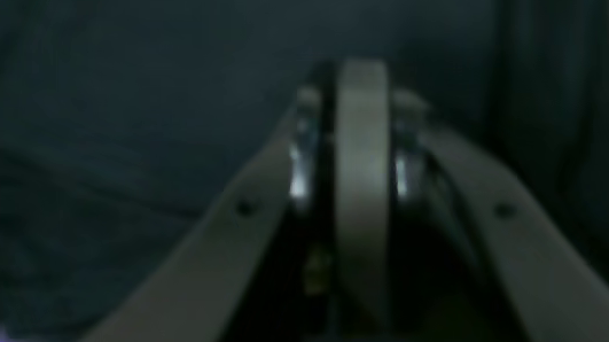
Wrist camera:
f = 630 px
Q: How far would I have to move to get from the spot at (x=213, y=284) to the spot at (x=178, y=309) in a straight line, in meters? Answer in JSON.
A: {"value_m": 0.005}
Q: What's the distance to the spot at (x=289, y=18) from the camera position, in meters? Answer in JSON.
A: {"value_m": 0.188}
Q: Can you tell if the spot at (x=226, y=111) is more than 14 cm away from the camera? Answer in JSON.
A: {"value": true}
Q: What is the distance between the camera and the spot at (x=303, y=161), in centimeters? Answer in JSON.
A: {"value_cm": 9.5}
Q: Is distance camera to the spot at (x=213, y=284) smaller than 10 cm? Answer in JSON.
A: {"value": true}
